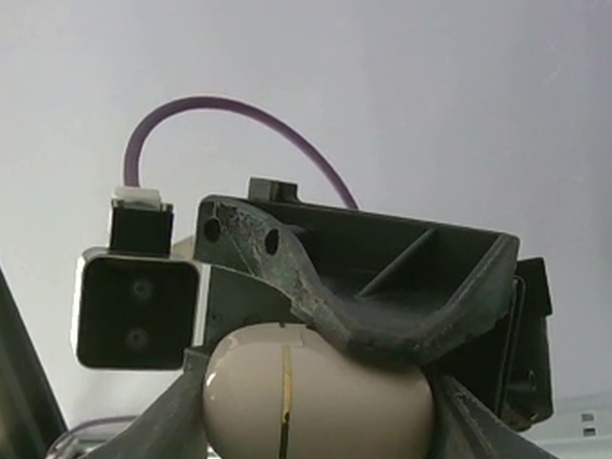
Check which of the point at <200, 341> and the point at <231, 202> is farther from the camera.
Answer:
The point at <200, 341>
Distance from the point at <231, 202> to the point at <344, 306>?
Answer:
86 millimetres
Work out how far the point at <501, 96> is from the point at <200, 341>.
Answer:
540 millimetres
camera to the point at <177, 200> distance pls
Answer:
843 millimetres
Let me know whether the point at <544, 69> is farther from the camera than 400 millimetres. (yes/no)
Answer:
Yes
